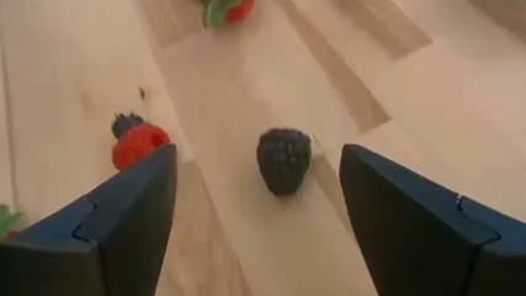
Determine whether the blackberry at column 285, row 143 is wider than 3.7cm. No
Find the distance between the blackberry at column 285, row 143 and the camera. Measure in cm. Roughly 16.2cm
